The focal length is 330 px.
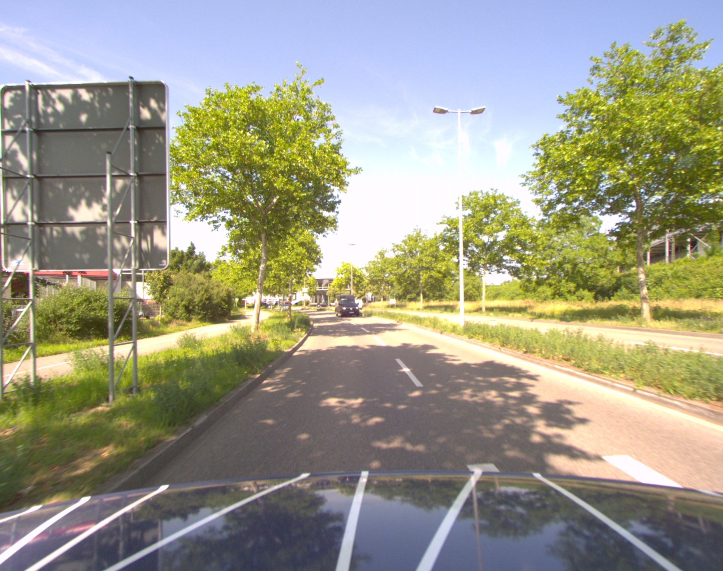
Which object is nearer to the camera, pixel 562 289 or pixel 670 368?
pixel 670 368

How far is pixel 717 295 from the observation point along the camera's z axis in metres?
27.0

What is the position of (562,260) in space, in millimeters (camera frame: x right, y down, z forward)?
(26281, -3188, 43621)

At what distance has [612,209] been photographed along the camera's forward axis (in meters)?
17.2

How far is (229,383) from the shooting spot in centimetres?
599

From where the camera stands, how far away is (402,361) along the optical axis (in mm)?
9362

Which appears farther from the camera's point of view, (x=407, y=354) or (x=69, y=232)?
(x=407, y=354)

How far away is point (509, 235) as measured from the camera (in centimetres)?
2838

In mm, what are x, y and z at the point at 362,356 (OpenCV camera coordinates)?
(31, 2250, 10415)

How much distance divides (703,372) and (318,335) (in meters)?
14.7

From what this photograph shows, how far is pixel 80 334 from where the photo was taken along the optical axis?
14.1 metres

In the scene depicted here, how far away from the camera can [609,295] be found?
44.0 m

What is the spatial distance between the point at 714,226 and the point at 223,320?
33.7 m

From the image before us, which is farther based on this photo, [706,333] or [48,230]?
[706,333]

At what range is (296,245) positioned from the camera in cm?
2577

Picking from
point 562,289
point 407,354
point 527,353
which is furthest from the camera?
point 562,289

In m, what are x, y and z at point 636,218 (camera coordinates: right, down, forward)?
(13.14, -3.18, 16.03)

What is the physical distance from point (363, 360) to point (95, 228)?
270 inches

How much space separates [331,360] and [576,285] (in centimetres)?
4346

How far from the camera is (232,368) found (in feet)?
27.0

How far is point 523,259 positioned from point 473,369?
24.2 meters

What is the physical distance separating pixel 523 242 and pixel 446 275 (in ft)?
57.2

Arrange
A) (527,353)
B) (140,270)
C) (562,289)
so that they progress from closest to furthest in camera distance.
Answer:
(140,270) < (527,353) < (562,289)
